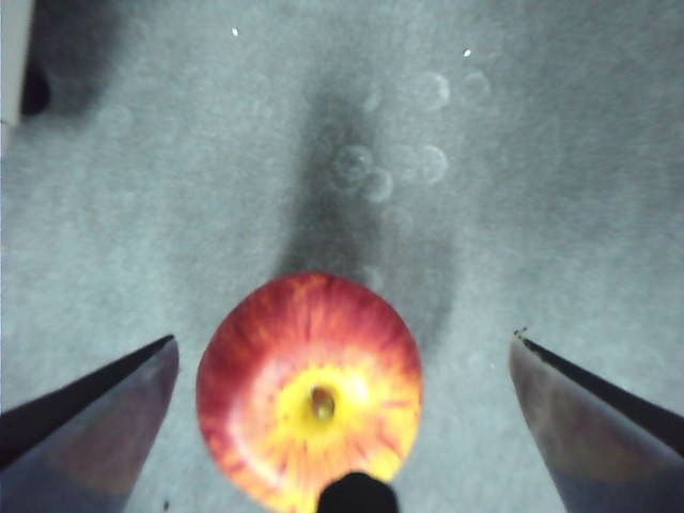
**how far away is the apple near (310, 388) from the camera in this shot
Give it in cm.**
approximately 14.2 cm

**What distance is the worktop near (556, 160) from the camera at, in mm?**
approximately 195 mm

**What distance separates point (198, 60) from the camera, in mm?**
approximately 203 mm

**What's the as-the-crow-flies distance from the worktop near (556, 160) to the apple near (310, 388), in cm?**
approximately 13.3 cm

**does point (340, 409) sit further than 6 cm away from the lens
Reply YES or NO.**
YES

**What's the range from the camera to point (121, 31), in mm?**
approximately 205 mm

